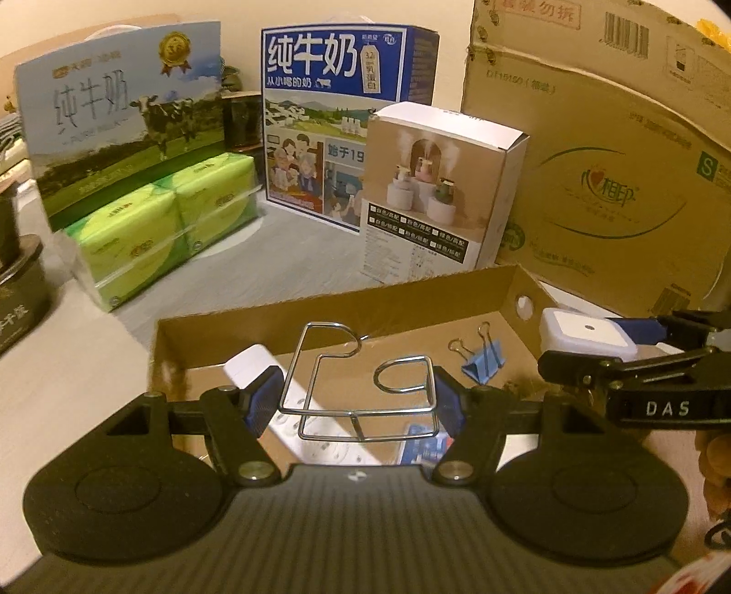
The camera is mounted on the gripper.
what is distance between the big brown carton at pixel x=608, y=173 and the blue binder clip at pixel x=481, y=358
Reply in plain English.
The direct distance between the big brown carton at pixel x=608, y=173 and the blue binder clip at pixel x=481, y=358 works out to 25.5 cm.

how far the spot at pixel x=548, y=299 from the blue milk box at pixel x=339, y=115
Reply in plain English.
Taking depth into account, the spot at pixel x=548, y=299 and the blue milk box at pixel x=339, y=115 are 31.2 cm apart.

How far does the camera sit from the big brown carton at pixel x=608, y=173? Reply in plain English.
In camera coordinates, the big brown carton at pixel x=608, y=173 has a depth of 28.5 cm.

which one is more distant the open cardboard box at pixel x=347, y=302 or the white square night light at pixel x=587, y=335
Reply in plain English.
Between the open cardboard box at pixel x=347, y=302 and the white square night light at pixel x=587, y=335, the more distant from the lens is the open cardboard box.

